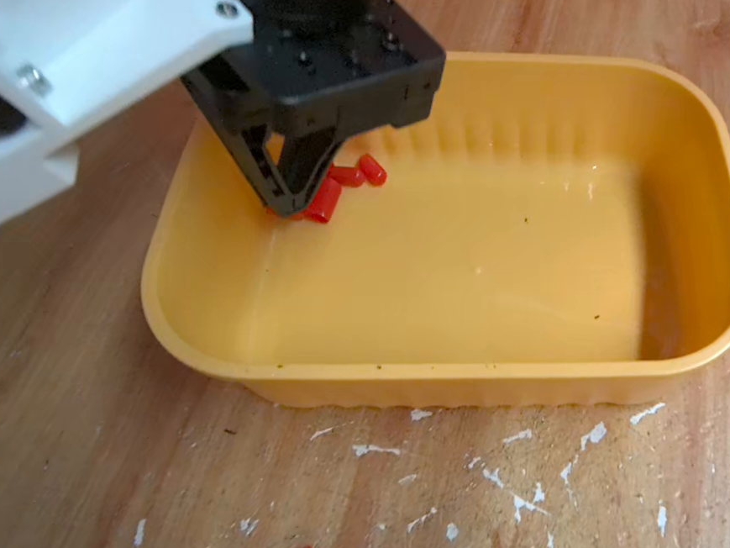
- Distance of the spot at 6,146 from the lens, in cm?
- Along the camera's viewing axis, the spot at 6,146 is 18.7 cm out.
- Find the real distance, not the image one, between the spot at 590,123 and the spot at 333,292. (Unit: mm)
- The distance of the spot at 590,123 from the spot at 333,292 is about 161 mm.
